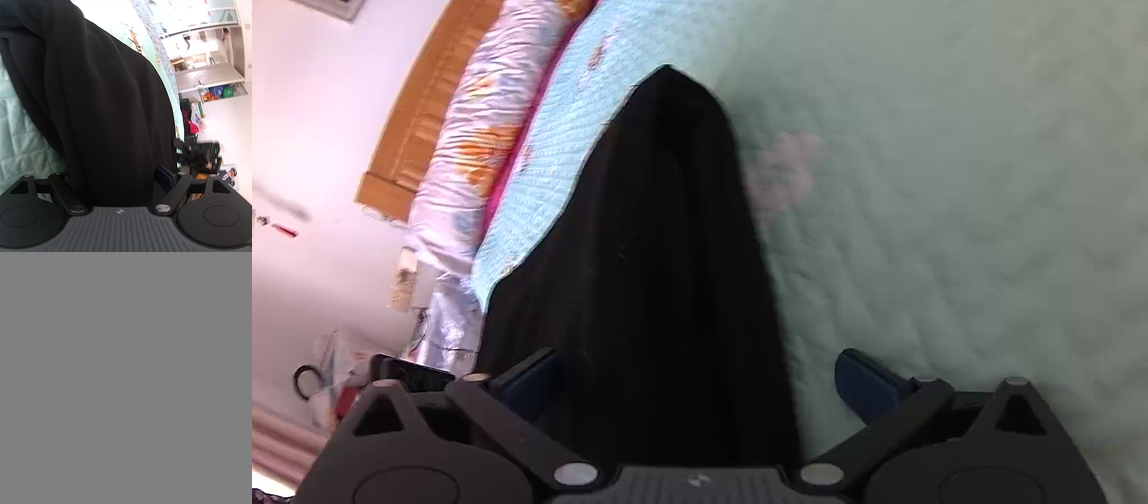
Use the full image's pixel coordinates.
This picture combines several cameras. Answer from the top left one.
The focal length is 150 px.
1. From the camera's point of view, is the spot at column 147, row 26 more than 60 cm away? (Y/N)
Y
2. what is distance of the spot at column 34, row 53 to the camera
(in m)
0.098 m
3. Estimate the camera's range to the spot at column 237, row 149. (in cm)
167.1 cm
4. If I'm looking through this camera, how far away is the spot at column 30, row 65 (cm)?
9.7 cm
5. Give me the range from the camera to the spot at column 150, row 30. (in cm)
84.7 cm
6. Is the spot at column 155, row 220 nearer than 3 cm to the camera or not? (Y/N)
N
